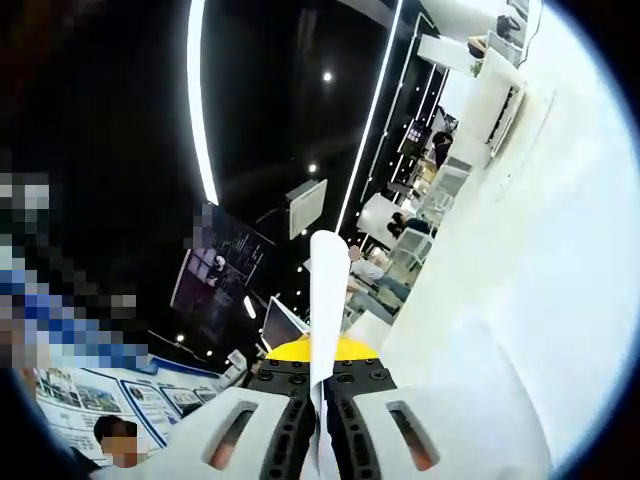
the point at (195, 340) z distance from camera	340.5 cm
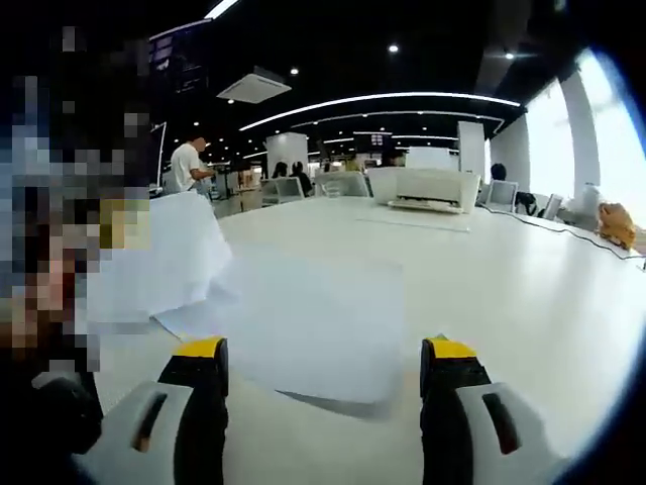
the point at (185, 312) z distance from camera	16.7 cm
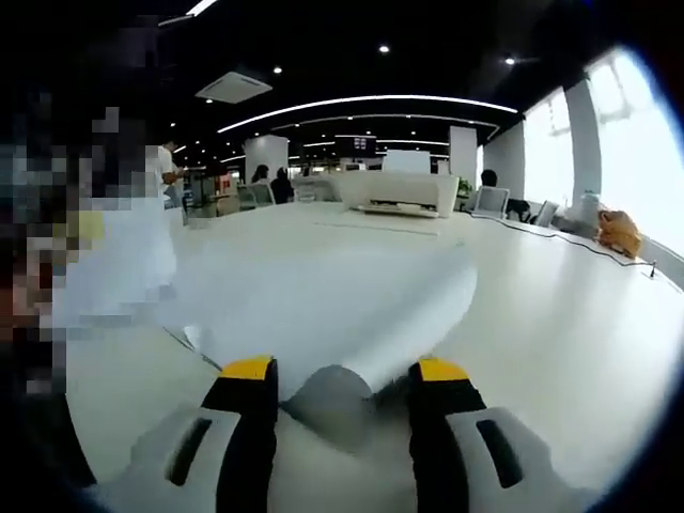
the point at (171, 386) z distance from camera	8.6 cm
